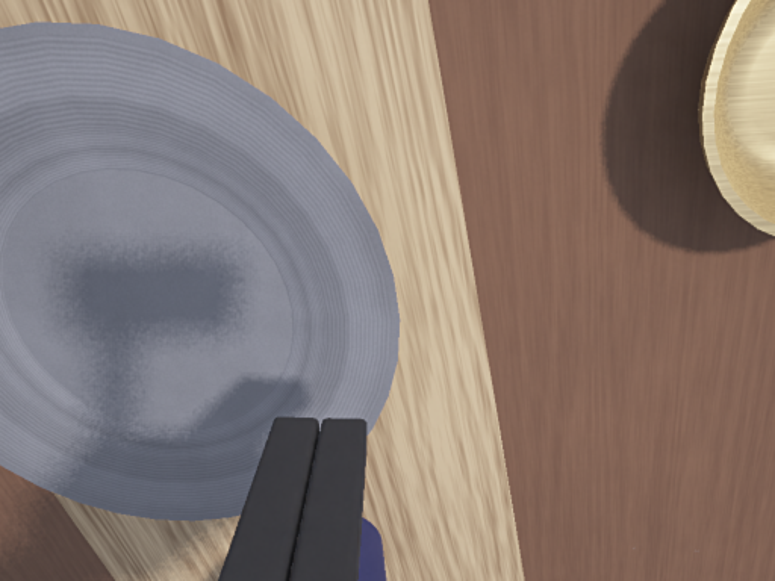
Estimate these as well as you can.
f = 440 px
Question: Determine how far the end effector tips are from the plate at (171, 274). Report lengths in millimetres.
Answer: About 90 mm.

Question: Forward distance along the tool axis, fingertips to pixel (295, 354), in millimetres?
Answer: About 55 mm.

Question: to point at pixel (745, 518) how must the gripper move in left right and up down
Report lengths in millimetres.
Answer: Right 196 mm, then down 107 mm.

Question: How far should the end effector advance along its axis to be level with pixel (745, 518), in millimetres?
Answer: About 55 mm.

